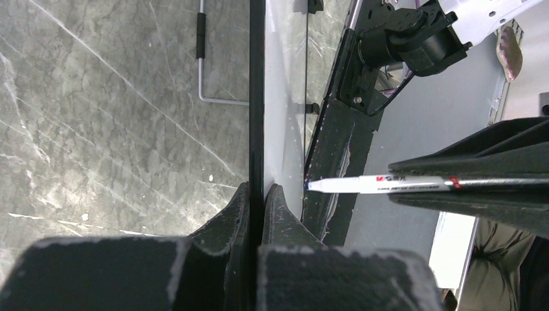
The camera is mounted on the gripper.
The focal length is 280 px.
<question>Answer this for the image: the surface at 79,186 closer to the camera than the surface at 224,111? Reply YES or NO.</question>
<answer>YES</answer>
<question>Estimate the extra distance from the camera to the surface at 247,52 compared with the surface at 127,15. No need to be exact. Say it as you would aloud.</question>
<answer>seventy-one millimetres</answer>
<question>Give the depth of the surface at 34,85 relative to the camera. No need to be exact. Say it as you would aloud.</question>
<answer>two hundred sixty-seven millimetres</answer>
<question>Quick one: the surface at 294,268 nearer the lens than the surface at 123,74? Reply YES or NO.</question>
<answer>YES</answer>
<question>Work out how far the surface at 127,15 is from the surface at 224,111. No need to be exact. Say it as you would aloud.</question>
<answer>one hundred forty-eight millimetres</answer>
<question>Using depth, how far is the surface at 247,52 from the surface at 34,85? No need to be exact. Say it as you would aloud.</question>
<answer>two hundred thirty-four millimetres</answer>
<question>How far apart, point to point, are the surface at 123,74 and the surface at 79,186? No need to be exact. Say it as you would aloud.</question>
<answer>one hundred twenty-nine millimetres</answer>
